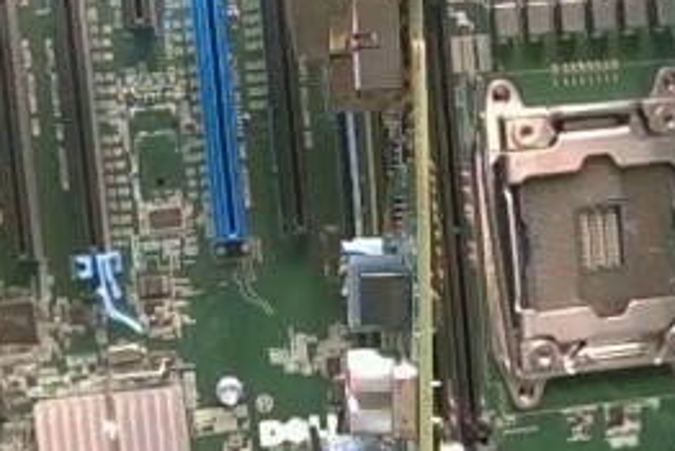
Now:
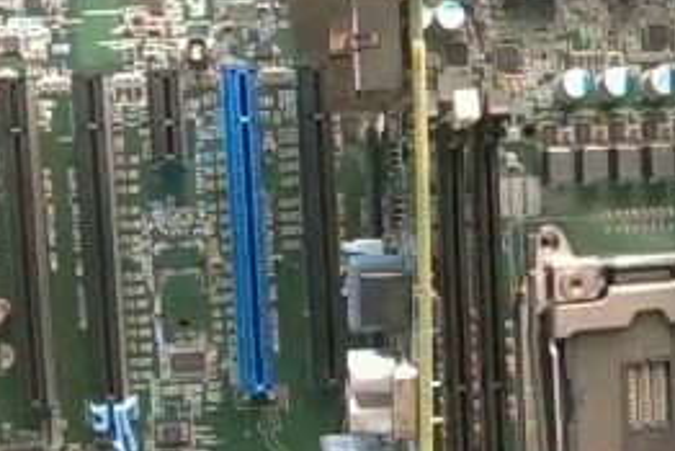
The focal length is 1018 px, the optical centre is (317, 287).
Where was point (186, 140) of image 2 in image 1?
[155, 8]
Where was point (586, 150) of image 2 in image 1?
[530, 6]
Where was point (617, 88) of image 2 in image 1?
out of view
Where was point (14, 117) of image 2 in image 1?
out of view
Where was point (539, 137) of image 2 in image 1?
out of view
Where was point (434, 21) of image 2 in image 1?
out of view
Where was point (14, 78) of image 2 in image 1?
out of view
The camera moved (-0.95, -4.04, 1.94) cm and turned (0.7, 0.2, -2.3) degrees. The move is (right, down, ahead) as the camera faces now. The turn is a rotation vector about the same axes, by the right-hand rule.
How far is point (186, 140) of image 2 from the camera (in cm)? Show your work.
In image 1: (155, 8)
Lens distortion: small
Without the rotation = (155, 8) rotated by (-0.7, -0.2, 2.3) degrees = (163, 15)
Disparity in y = 15 - 140 = -125 px
Pixels from centre = 15 - 287 = -272 px
Depth = (focal length * move down - pixels from centre * move ahead) / disparity = (1018 * (-4.04) - (-272) * 1.94) / (-125) = (-4112.72 - (-527.68)) / (-125) = -3585.04 / (-125) = 28.7 cm
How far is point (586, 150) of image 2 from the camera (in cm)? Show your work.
In image 1: (530, 6)
Lens distortion: small
Without the rotation = (530, 6) rotated by (-0.7, -0.2, 2.3) degrees = (536, 28)
Disparity in y = 28 - 150 = -122 px
Pixels from centre = 28 - 287 = -259 px
Depth = (focal length * move down - pixels from centre * move ahead) / disparity = (1018 * (-4.04) - (-259) * 1.94) / (-122) = (-4112.72 - (-502.46)) / (-122) = -3610.26 / (-122) = 29.6 cm
